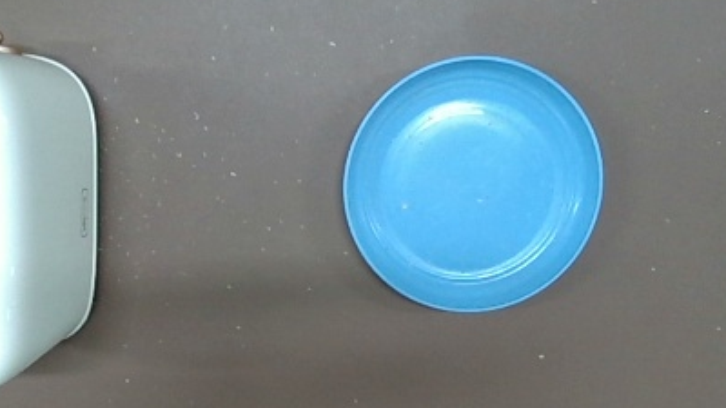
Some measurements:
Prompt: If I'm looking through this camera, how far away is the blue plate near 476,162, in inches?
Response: About 21.8 inches

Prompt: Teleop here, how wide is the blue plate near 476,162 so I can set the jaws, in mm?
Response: About 198 millimeters

